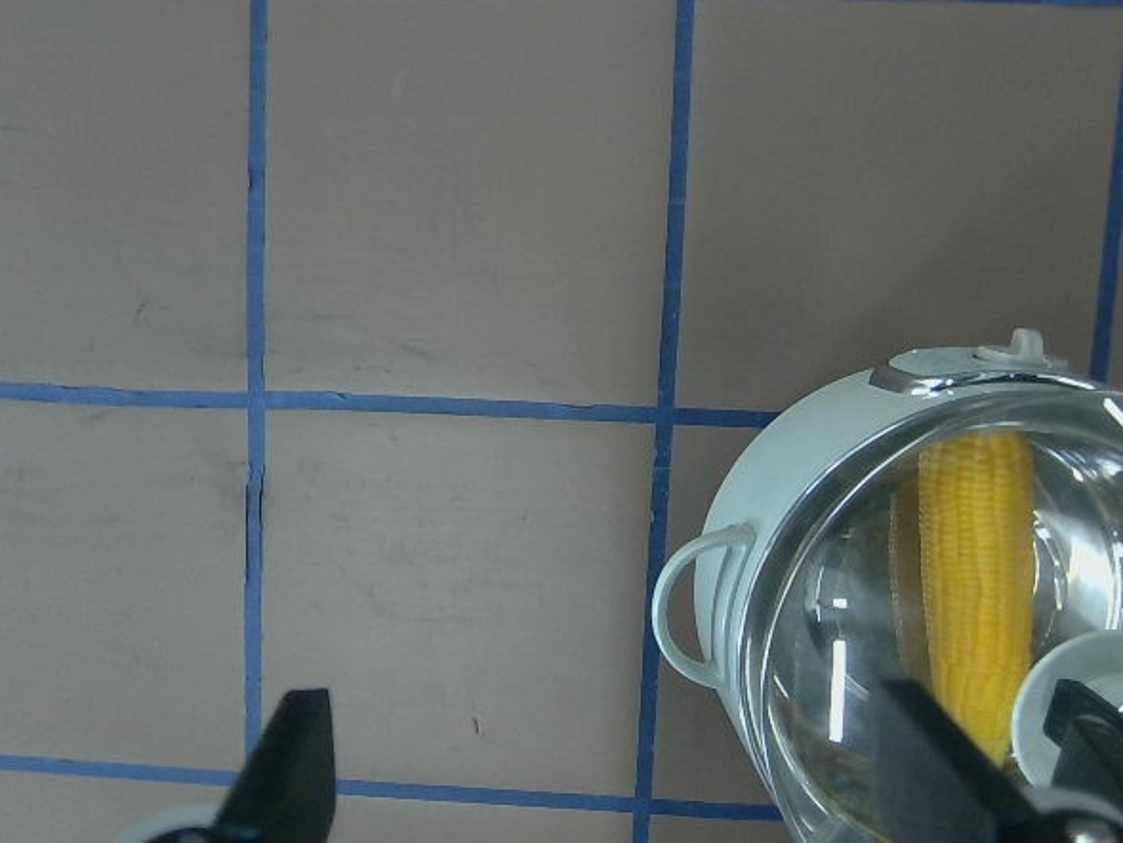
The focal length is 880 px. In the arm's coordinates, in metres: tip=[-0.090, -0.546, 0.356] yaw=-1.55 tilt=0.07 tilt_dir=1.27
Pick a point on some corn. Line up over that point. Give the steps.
Corn: pixel (975, 479)
Going straight down, the gripper lands at: (586, 435)
Offset right in the image ≈ 0.180 m
Offset up in the image ≈ -0.010 m
Image right, in the arm's axes = (cos(yaw), sin(yaw)) = (cos(-1.55), sin(-1.55)) = (0.021, -1.000)
Image up, in the arm's axes = (-sin(yaw), cos(yaw)) = (1.000, 0.021)
Move = offset right * image right + offset up * image up = 0.180 * (0.021, -1.000) + (-0.010) * (1.000, 0.021) = (-0.006, -0.180) m
Goal = tip + move = (-0.090, -0.546) + (-0.006, -0.180) = (-0.096, -0.726) m
Distance to move = sqrt((-0.006)^2 + (-0.180)^2) = 0.180 m
Lined up before the move (within 0.02 m)? 0.180 >= 0.02, so no
